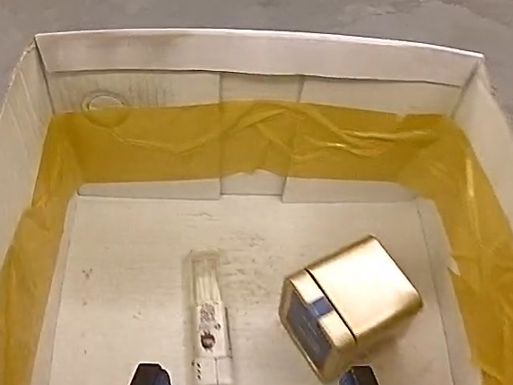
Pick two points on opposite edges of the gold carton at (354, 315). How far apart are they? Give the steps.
Real size: about 4.9 cm
Edge pixels: (316, 262), (376, 345)
Apparent size = sqrt((376 - 316)^2 + (345 - 262)^2) = 102 px
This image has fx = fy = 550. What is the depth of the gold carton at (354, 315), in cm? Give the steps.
Depth = focal length * real size / apparent size = 550 * 4.9 / 102 = 26.4 cm
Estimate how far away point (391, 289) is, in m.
0.258
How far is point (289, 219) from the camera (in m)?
0.333
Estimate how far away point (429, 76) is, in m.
0.259
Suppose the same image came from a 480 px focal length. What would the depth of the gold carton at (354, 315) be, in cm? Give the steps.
Depth = focal length * real size / apparent size = 480 * 4.9 / 102 = 23.1 cm
